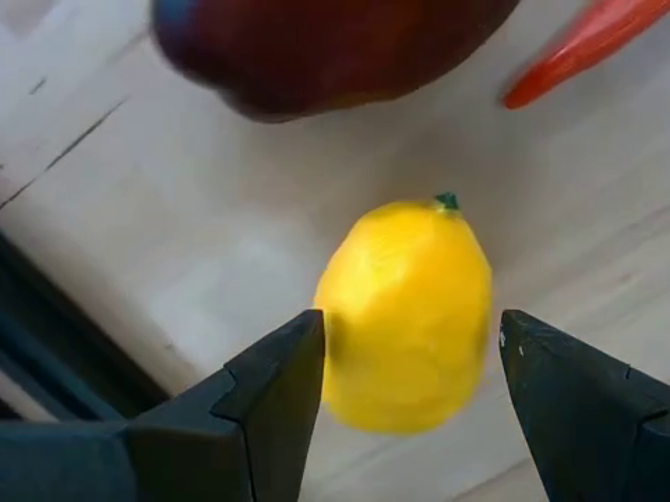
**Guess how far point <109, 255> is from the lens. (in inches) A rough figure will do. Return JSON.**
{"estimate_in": 6}

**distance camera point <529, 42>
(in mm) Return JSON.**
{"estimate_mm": 117}

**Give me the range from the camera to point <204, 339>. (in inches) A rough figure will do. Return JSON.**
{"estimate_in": 6}

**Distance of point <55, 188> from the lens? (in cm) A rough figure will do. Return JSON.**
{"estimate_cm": 15}

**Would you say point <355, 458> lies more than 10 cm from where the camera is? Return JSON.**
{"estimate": true}

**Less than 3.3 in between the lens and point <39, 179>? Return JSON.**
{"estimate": false}

